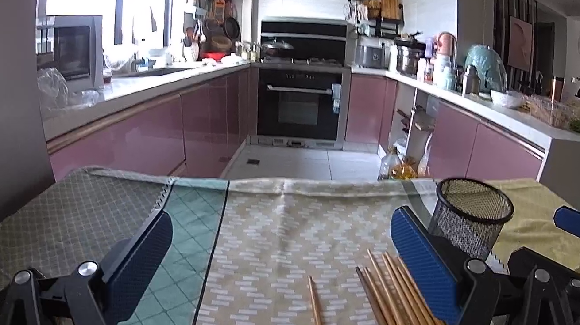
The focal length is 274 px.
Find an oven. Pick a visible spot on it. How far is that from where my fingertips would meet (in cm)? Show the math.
Where the fingertips would meet: at (280, 204), depth ≈ 13.1 cm
Oven: at (299, 108), depth ≈ 248.3 cm
Ahead = object depth - fingertip depth = 248.3 - 13.1 = 235.2 cm
Right of the fingertips ≈ 17.0 cm
Down from the fingertips ≈ -26.4 cm
Distance = √(ahead² + right² + down²) = √(235.2² + 17.0² + (-26.4)²) = 237.3 cm
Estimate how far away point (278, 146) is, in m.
2.593
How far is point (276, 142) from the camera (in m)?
2.591
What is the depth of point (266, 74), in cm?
240.0
